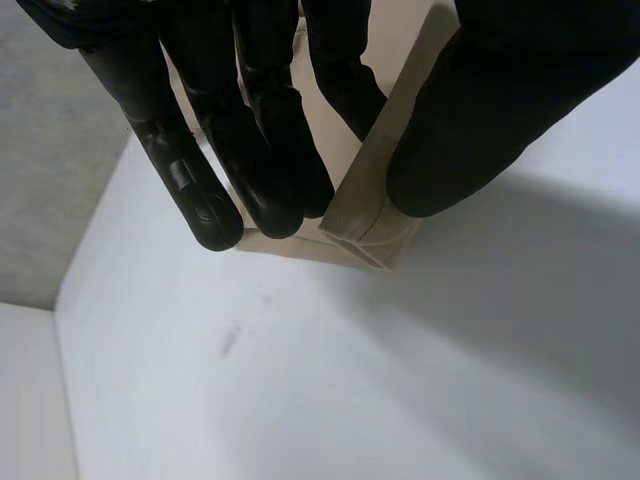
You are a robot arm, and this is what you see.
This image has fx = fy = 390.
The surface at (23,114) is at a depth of 62.1 cm.
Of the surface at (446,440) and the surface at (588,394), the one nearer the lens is the surface at (588,394).
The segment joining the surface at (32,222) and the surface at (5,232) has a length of 4.2 cm.
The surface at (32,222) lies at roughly 67.0 cm from the camera.
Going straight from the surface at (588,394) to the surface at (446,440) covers 5.9 cm.
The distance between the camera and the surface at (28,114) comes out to 62.4 cm.
